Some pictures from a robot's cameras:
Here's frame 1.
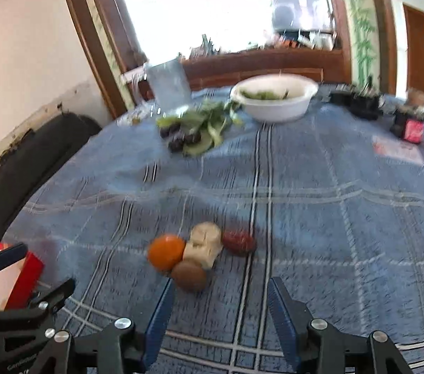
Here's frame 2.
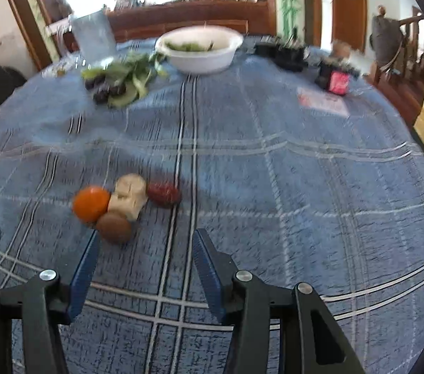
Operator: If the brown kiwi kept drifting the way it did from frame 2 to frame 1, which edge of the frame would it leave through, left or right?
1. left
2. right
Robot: 2
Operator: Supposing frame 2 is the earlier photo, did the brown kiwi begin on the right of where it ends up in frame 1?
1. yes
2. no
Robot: 2
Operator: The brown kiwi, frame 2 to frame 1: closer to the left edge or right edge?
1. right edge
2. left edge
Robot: 1
